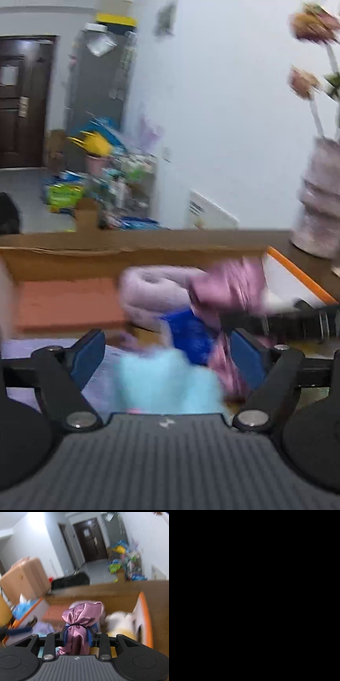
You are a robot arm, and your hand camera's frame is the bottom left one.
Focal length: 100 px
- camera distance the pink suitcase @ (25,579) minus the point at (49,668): 34.6 centimetres
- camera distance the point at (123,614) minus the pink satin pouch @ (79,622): 6.9 centimetres
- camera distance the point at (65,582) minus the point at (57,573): -159.0 centimetres
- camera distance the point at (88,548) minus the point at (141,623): 398.8 centimetres
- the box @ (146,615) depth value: 15.0 centimetres
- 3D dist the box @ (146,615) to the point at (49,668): 17.3 centimetres
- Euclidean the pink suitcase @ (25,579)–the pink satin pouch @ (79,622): 38.8 centimetres
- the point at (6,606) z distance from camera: 41.0 centimetres
